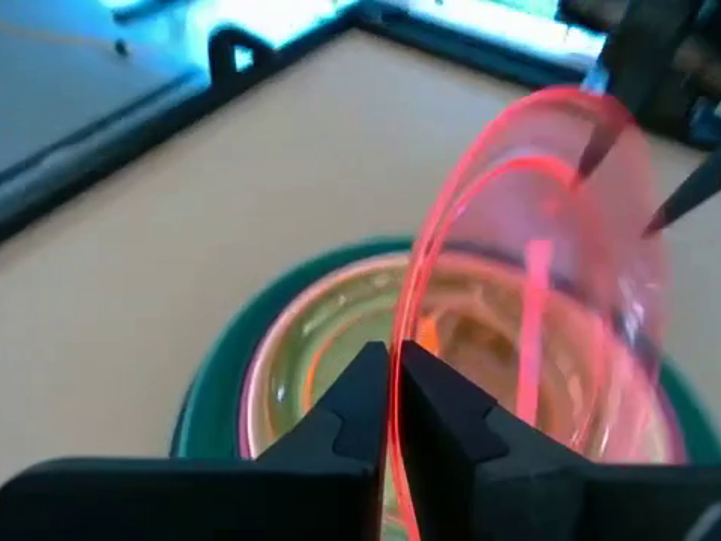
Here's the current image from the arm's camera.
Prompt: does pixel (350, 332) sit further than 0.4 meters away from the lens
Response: nope

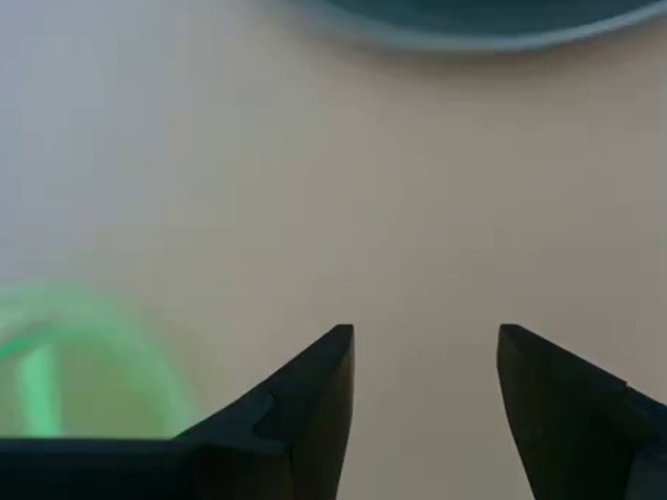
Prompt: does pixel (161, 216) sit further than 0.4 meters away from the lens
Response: nope

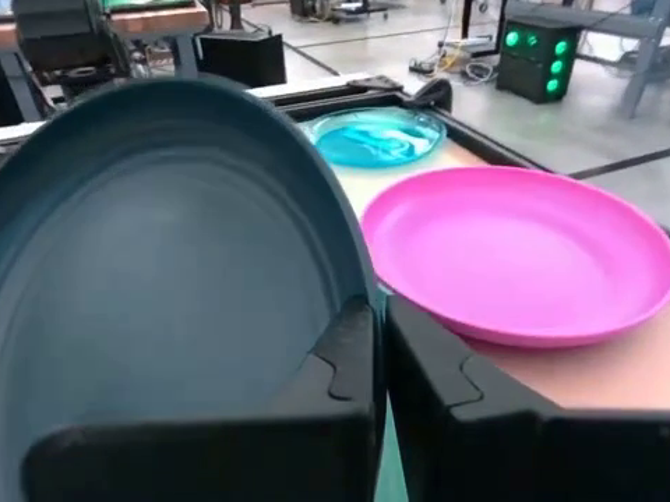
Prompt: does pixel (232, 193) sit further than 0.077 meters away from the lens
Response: yep

